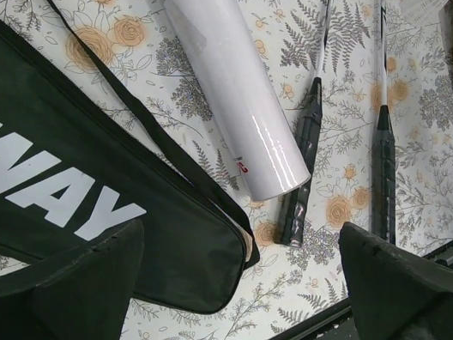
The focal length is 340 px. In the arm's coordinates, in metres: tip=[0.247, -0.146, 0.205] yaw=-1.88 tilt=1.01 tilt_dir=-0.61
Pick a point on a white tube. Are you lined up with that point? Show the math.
White tube: at (201, 5)
Going straight down, the gripper lands at: (156, 217)
Offset right in the image ≈ 0.021 m
Offset up in the image ≈ 0.185 m
Image right, in the arm's axes = (cos(yaw), sin(yaw)) = (cos(-1.88), sin(-1.88)) = (-0.304, -0.953)
Image up, in the arm's axes = (-sin(yaw), cos(yaw)) = (0.953, -0.304)
Move = offset right × image right + offset up × image up = 0.021 × (-0.304, -0.953) + 0.185 × (0.953, -0.304) = (0.170, -0.076) m
Goal = tip + move = (0.247, -0.146) + (0.170, -0.076) = (0.417, -0.222) m
Distance to move = √(0.170² + (-0.076)²) = 0.186 m
Lined up (within 0.02 m)? 0.186 ≥ 0.02, so no
